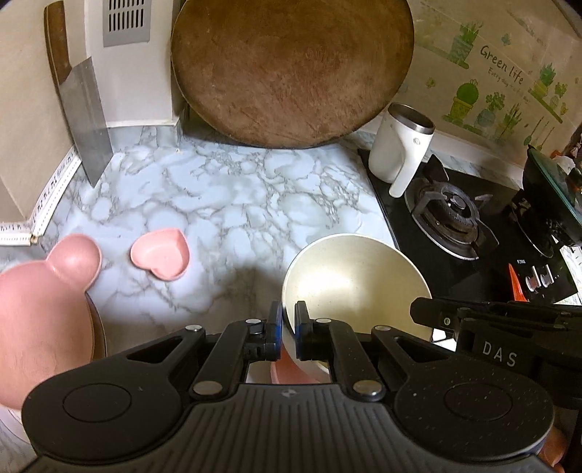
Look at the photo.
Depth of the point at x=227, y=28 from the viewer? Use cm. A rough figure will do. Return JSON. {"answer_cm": 27}
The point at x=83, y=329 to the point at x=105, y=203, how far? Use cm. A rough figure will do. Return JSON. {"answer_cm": 22}
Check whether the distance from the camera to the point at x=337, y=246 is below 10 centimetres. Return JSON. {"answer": false}
